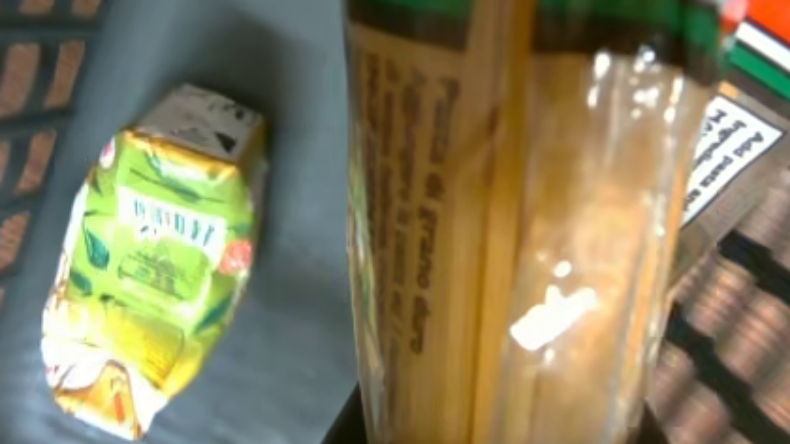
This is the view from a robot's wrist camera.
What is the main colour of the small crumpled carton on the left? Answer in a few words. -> Green and yellow
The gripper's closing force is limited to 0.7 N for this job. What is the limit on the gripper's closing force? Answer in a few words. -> 0.7 N
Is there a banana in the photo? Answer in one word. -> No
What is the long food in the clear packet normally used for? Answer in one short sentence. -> It is boiled and eaten as part of a meal.
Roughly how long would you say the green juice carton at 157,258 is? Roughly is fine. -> about 134 mm
